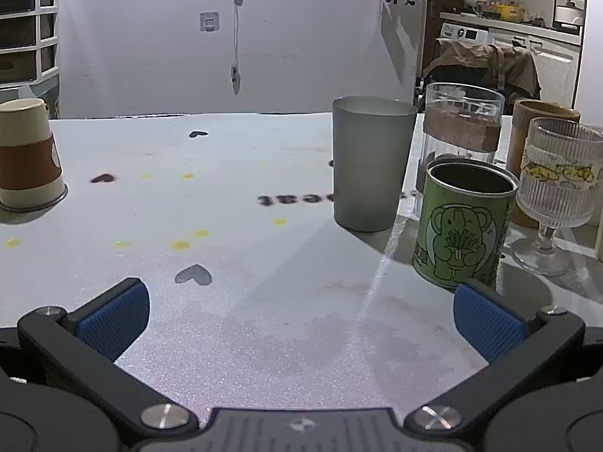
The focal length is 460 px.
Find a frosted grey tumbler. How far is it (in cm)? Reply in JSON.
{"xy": [372, 129], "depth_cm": 37.2}
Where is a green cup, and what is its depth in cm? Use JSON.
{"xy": [469, 196], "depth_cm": 30.4}
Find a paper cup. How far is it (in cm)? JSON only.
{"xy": [25, 157], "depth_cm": 40.1}
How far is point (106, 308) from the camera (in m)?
0.109
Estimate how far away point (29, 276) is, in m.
0.312
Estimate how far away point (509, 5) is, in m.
2.943
